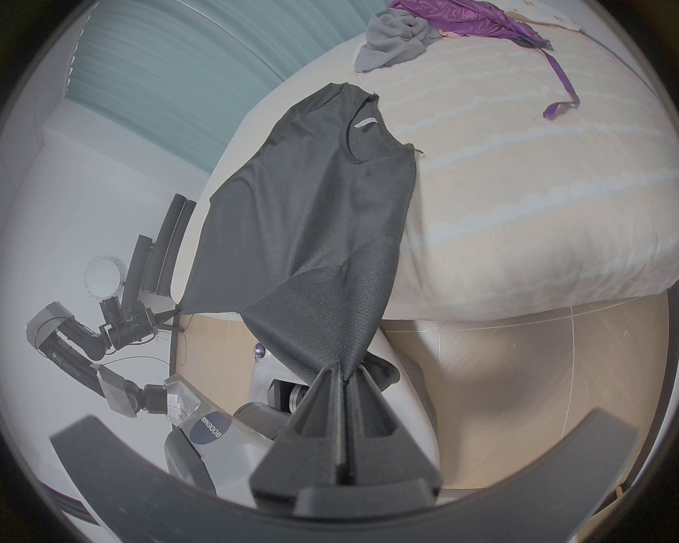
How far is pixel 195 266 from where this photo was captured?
1.478ft

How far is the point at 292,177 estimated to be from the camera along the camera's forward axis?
276 millimetres

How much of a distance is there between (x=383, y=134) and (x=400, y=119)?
37 mm

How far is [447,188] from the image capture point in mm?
144

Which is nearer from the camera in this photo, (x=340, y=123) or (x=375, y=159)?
(x=375, y=159)

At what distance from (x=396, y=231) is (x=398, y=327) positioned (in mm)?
455

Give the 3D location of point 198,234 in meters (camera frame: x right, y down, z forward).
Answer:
(-0.515, -0.135, 0.564)

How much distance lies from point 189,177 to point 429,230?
2917 mm

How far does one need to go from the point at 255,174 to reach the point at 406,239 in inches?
15.06

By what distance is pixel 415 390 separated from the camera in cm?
28.3

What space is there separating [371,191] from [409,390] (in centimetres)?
32.1

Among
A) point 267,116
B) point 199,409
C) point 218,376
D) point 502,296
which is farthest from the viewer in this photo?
point 218,376

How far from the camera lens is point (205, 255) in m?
0.421

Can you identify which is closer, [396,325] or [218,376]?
[396,325]

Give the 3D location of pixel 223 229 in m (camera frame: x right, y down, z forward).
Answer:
(-0.281, -0.102, 0.395)

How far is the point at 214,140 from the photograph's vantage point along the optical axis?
1.559 meters

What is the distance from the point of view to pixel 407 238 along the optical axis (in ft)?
0.509

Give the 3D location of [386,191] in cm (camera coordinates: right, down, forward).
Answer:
(4.5, -7.6, 16.4)

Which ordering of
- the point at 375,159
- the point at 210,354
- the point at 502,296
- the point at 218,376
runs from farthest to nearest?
the point at 210,354
the point at 218,376
the point at 375,159
the point at 502,296

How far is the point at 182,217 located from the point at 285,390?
2341 millimetres

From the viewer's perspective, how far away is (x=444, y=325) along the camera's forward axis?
0.466 metres

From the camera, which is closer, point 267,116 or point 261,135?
point 261,135

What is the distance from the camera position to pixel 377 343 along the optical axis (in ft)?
1.080
